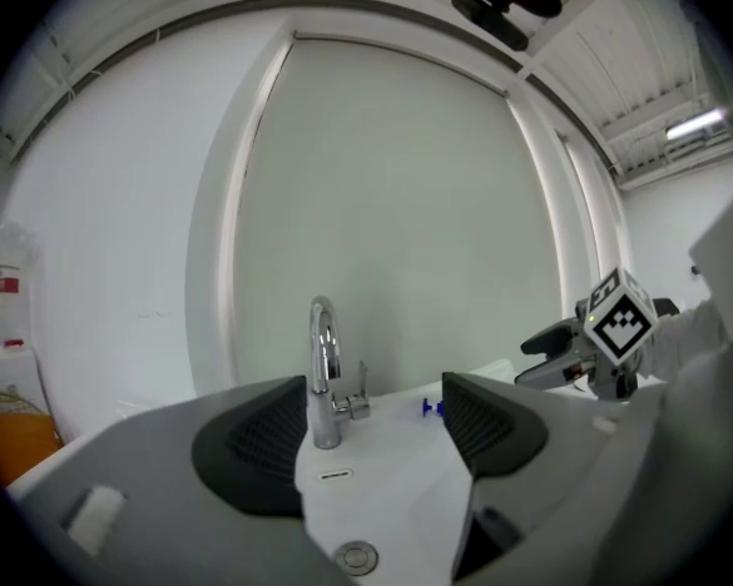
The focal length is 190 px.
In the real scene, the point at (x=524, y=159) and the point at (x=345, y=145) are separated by 107.0 cm, point to point.
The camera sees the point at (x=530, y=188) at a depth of 73.8 cm.
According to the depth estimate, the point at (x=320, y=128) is 50.6 cm from the camera.
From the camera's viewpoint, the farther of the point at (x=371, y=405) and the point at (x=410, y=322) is the point at (x=410, y=322).
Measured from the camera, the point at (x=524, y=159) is 75.7 cm away.
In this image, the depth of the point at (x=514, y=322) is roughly 63.4 cm.
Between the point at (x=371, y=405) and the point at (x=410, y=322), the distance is 26.1 cm.
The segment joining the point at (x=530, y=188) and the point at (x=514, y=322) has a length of 75.8 cm.
